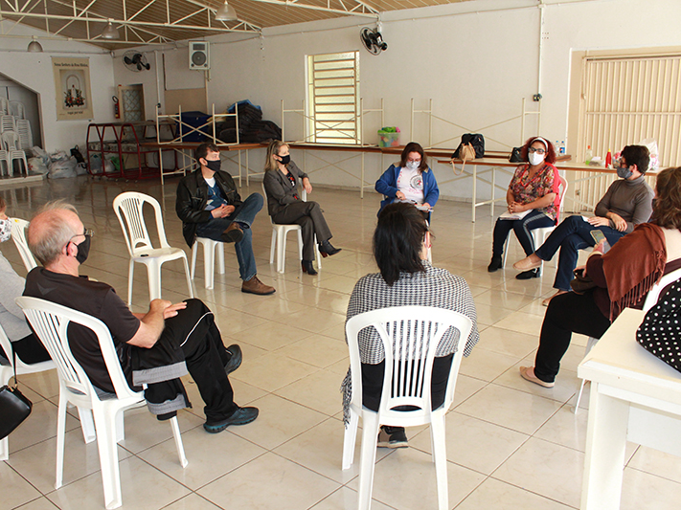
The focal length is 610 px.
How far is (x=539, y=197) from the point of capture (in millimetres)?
4841

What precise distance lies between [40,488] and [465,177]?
715cm

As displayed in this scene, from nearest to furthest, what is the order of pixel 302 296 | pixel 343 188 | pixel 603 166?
pixel 302 296 → pixel 603 166 → pixel 343 188

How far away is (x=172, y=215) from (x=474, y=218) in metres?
3.90

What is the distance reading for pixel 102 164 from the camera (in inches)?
516

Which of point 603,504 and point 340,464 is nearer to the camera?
point 603,504

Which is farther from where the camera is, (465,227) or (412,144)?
(465,227)

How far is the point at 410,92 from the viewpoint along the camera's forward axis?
8.98 metres

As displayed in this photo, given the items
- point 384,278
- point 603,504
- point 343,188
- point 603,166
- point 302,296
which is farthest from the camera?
point 343,188

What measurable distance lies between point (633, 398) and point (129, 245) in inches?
149

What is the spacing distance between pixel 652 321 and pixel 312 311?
3.05m

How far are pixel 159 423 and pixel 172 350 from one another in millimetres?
717

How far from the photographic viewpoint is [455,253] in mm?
5712

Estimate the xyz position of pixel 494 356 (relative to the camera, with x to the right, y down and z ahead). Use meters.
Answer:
(0.85, 0.56, 3.37)

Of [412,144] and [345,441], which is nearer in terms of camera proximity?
[345,441]

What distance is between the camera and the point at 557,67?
7.52 m

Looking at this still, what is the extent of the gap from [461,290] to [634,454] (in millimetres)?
1036

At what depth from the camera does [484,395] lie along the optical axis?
2.92m

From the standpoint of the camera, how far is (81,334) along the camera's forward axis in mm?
2011

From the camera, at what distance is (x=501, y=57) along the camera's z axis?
795 centimetres

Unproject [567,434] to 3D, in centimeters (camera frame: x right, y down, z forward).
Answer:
(95, 75, 257)

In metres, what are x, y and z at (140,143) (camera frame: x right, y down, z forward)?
(-3.96, -2.22, 11.93)

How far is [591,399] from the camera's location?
1258 mm
